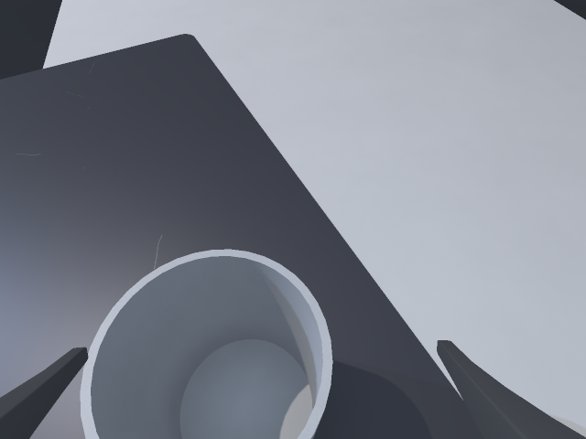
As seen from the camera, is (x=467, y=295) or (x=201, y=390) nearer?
(x=201, y=390)

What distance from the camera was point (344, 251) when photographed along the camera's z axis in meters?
0.25

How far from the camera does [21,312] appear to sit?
230mm

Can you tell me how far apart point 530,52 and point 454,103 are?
5.90 inches

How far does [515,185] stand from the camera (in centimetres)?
29.1

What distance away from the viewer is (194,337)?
0.18 m

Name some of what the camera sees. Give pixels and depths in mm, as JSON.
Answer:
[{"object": "mug", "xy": [210, 355], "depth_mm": 208}]

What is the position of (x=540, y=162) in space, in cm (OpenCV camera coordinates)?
(21.6, -5.0, 30.6)

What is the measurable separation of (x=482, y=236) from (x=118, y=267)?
265 mm

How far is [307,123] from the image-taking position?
341mm

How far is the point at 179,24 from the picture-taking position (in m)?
0.46

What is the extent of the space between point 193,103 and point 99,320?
0.23 metres

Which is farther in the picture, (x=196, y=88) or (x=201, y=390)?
(x=196, y=88)

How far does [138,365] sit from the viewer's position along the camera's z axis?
14.1 centimetres

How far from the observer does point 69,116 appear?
1.149 feet

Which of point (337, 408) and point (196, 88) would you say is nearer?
point (337, 408)

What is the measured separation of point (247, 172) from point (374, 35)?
10.80 inches

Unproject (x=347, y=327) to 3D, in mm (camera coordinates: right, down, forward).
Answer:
(34, 68, 221)
